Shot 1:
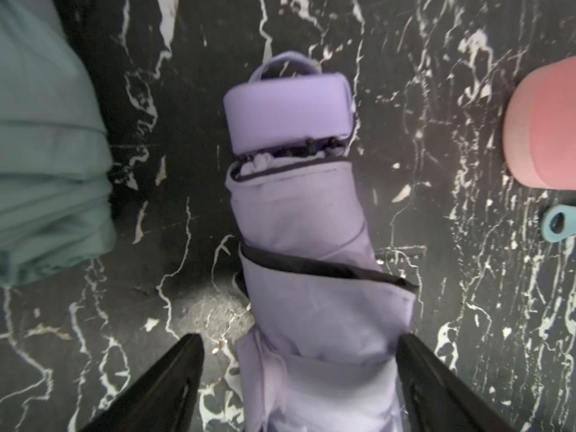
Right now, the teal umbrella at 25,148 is 98 mm from the gripper tips.
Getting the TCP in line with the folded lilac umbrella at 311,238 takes 3 mm right and 40 mm up.
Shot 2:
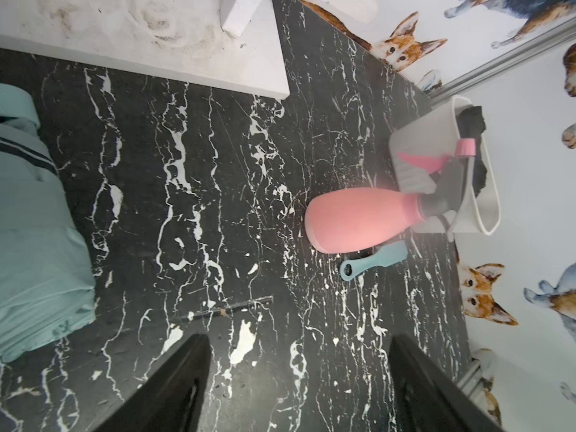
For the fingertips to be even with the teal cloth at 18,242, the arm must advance 54 mm.
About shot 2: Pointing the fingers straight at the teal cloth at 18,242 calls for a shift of 162 mm left and 10 mm up.
